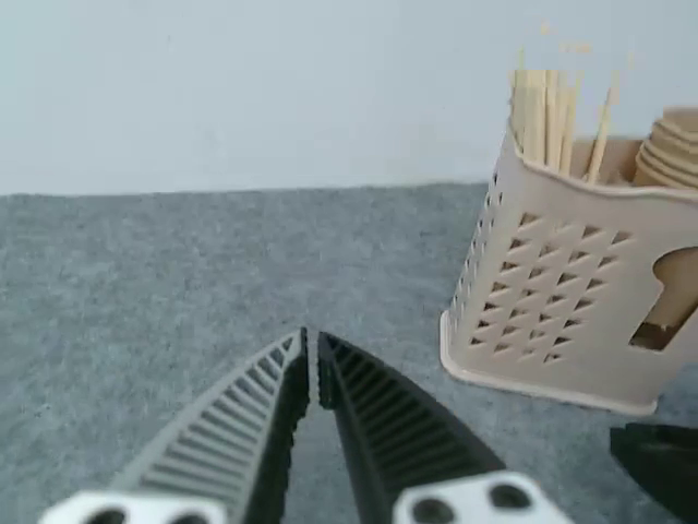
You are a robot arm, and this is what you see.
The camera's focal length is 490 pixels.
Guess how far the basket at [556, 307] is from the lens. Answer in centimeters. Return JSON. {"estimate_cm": 28.0}
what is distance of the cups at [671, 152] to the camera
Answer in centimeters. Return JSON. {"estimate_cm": 25.0}
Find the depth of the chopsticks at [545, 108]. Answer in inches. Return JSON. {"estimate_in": 10.2}
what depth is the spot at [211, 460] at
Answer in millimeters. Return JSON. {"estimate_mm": 85}
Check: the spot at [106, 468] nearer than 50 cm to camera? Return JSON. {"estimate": true}
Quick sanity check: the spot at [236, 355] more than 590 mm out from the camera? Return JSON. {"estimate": false}
